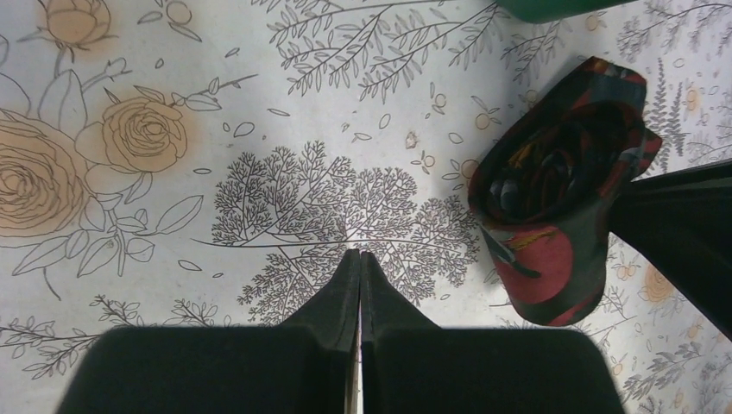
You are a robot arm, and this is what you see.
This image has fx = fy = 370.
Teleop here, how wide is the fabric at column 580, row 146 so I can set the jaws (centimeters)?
5.9 cm
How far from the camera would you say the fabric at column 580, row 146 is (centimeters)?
16.9 cm
